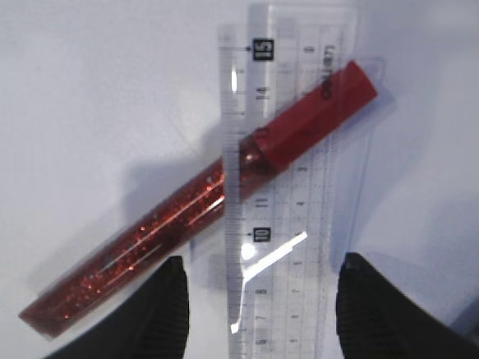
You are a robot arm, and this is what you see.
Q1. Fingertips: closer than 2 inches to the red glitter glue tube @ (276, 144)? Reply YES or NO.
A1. YES

